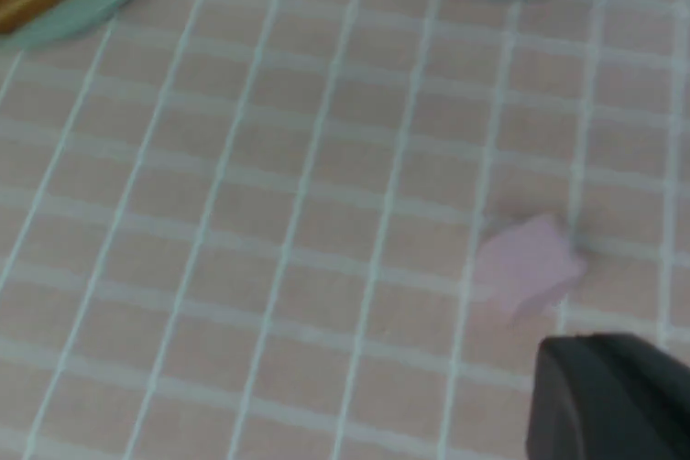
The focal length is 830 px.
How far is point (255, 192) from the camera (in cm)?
46.0
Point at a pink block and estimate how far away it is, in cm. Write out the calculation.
Pixel: (531, 267)
Edges: (489, 292), (568, 241)
Size in pixels = sqrt((568 - 489)**2 + (292 - 241)**2) = 94 px
True size ~ 4.5 cm
Distance = focal length * true size / size in pixels = 830 * 4.5 / 94 = 39.7 cm
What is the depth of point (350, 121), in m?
0.48
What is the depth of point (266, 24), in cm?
51.1
